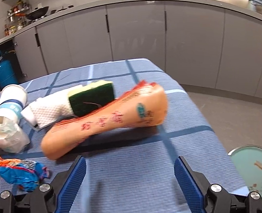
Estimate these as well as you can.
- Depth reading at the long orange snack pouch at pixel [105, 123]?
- 0.154 m
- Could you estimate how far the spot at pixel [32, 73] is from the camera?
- 1.520 m
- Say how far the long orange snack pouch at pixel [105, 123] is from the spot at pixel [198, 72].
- 1.089 m
